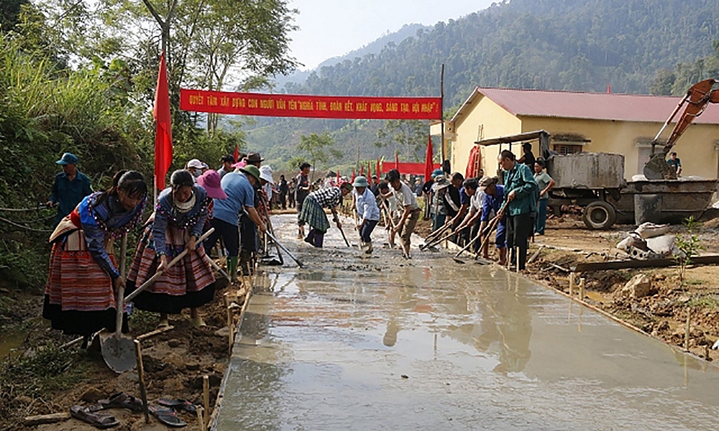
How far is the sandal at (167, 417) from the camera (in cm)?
338.7
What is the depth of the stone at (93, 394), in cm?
362.5
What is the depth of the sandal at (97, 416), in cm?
335.9
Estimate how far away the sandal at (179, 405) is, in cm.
356.2
